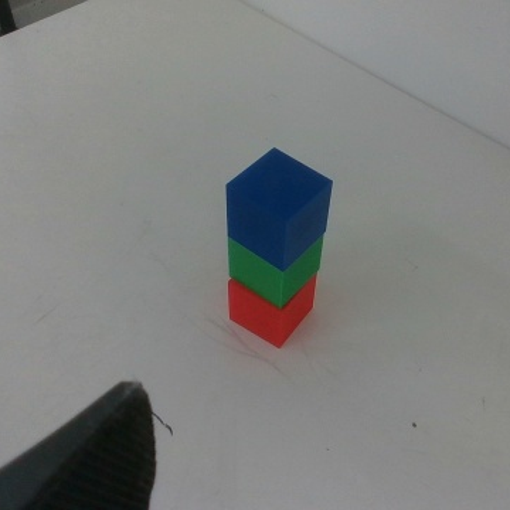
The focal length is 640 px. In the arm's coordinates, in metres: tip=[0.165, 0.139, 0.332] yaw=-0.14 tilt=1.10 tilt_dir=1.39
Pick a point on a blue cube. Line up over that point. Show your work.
Blue cube: at (279, 191)
Going straight down, the gripper lands: below the image
Offset right in the image ≈ -0.016 m
Offset up in the image ≈ 0.252 m
Image right, in the arm's axes = (cos(yaw), sin(yaw)) = (cos(-0.14), sin(-0.14)) = (0.990, -0.140)
Image up, in the arm's axes = (-sin(yaw), cos(yaw)) = (0.140, 0.990)
Move = offset right × image right + offset up × image up = -0.016 × (0.990, -0.140) + 0.252 × (0.140, 0.990) = (0.019, 0.252) m
Goal = tip + move = (0.165, 0.139) + (0.019, 0.252) = (0.184, 0.391) m
Length of the move = √(0.019² + 0.252²) = 0.253 m
Lined up to begin with (within 0.02 m)? 0.253 ≥ 0.02, so no
